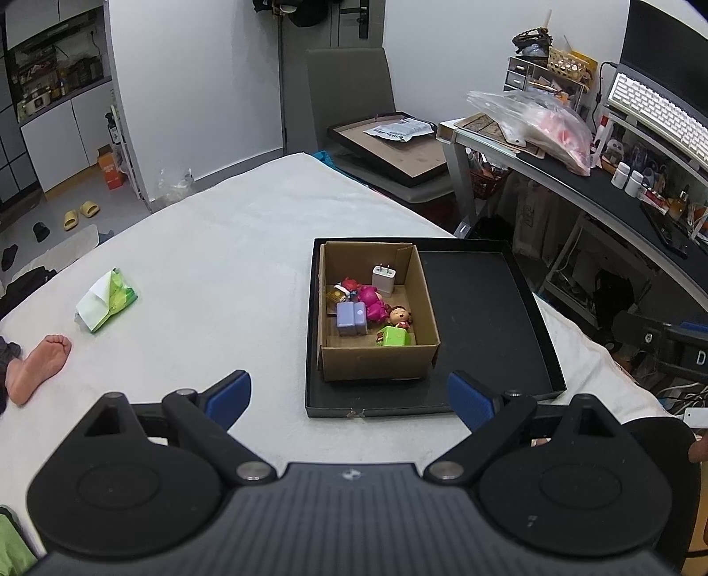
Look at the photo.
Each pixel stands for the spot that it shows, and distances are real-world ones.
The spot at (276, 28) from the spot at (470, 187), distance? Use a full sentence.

distance from the spot at (276, 28) to the spot at (470, 187) is roughly 55.5 inches

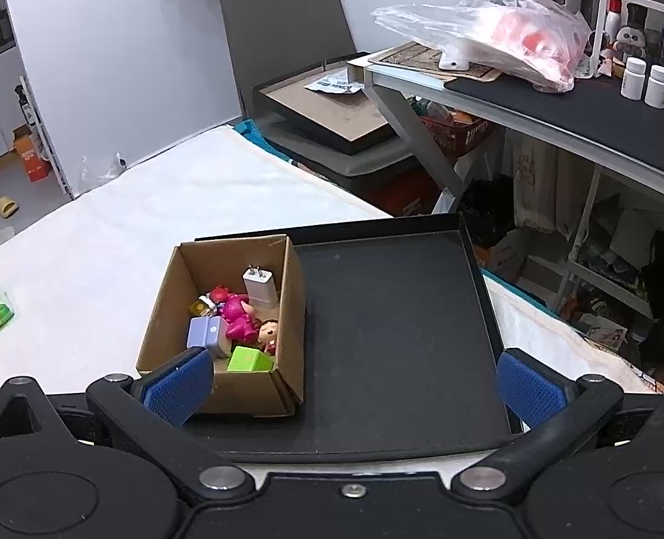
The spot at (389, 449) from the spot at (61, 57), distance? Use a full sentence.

distance from the spot at (389, 449) to the spot at (61, 57) is roughly 66.6 inches

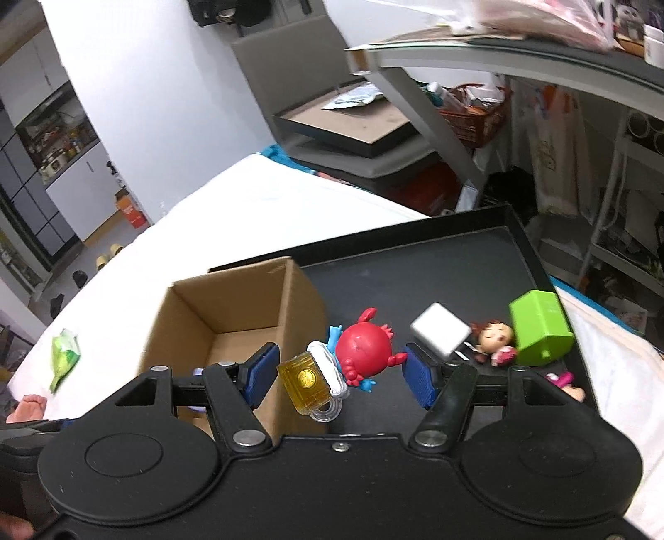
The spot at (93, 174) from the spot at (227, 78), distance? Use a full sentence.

distance from the spot at (93, 174) to the spot at (227, 78) is roughly 60.8 inches

